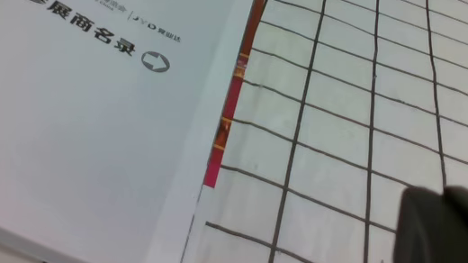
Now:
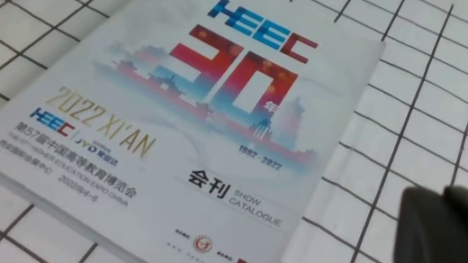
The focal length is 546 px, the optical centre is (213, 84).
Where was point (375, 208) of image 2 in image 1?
[297, 143]
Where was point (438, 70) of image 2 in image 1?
[335, 6]
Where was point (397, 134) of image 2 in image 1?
[306, 68]
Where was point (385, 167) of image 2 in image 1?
[300, 101]
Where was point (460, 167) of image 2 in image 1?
[376, 94]
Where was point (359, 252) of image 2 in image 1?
[288, 191]
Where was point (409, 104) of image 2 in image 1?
[312, 39]
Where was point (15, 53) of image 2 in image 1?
out of view
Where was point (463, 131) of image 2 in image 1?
[371, 60]
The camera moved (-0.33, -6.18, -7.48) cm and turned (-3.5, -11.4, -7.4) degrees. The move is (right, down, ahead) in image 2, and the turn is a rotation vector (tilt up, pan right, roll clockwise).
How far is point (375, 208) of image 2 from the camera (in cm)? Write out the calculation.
Match in image 1: (297, 143)
Lens distortion: small
Without the rotation = (297, 143) rotated by (3.5, 11.4, 7.4) degrees = (405, 130)
Disparity in y = 130 - 208 = -78 px
Pixels from centre = 130 - 84 = 46 px
Depth = (focal length × move down - pixels from centre × move ahead) / disparity = (546 × (-6.18) - 46 × (-7.48)) / (-78) = (-3374.28 - (-344.08)) / (-78) = -3030.2 / (-78) = 38.8 cm
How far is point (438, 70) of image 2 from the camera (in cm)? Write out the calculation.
Match in image 1: (335, 6)
Lens distortion: small
Without the rotation = (335, 6) rotated by (3.5, 11.4, 7.4) degrees = (470, -10)
Disparity in y = -10 - 70 = -80 px
Pixels from centre = -10 - 84 = -94 px
Depth = (focal length × move down - pixels from centre × move ahead) / disparity = (546 × (-6.18) - (-94) × (-7.48)) / (-80) = (-3374.28 - 703.12) / (-80) = -4077.4 / (-80) = 51.0 cm
